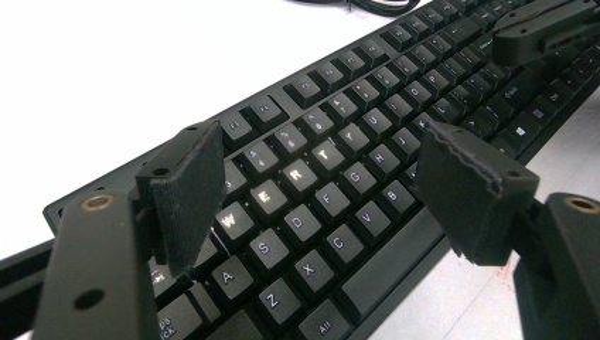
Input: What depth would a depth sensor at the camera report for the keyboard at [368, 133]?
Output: Around 0.171 metres.
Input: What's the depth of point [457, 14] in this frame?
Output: Around 0.231 metres.
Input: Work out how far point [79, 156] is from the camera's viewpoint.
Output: Around 0.159 metres.
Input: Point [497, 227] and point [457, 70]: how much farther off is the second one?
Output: Around 0.122 metres.
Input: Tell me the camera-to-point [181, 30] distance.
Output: Around 0.212 metres.
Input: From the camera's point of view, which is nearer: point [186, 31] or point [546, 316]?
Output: Point [546, 316].
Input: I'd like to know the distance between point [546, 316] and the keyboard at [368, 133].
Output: Around 0.121 metres.
